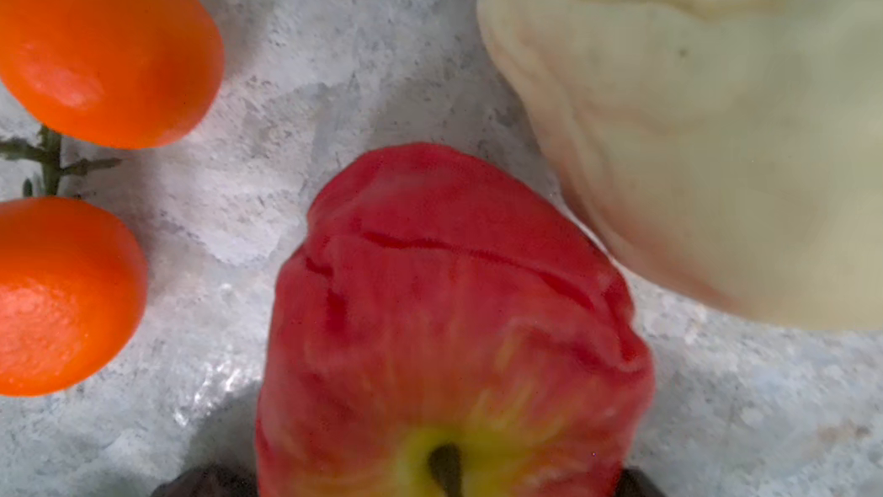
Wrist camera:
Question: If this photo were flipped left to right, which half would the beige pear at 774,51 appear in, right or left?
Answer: Left.

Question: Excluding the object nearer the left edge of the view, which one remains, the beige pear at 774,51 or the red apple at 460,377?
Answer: The beige pear.

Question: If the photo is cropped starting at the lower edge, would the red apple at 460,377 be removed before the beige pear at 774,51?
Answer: Yes.

